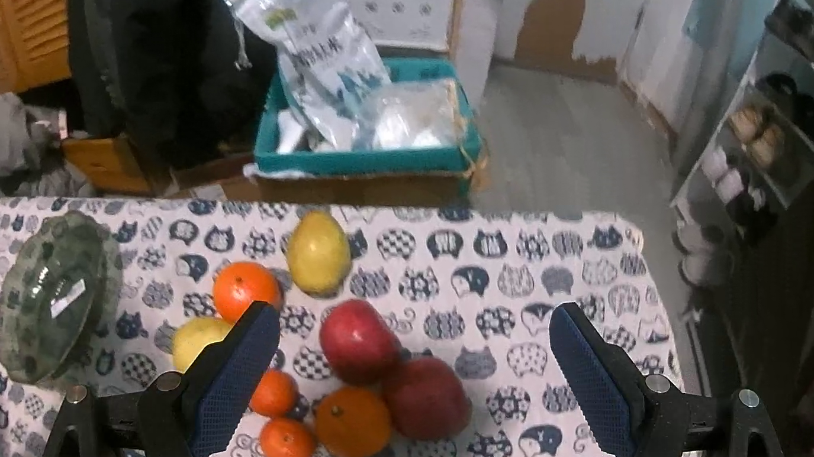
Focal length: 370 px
If a horizontal line sweeps up the photo from its bottom edge, which would it touch first, the orange at column 354, row 423 or the yellow-green fruit at column 318, row 249? The orange.
Sweeping a ruler's edge top-to-bottom across the picture, which object does it meet first, the yellow-green fruit at column 318, row 249 or the orange at column 354, row 423? The yellow-green fruit.
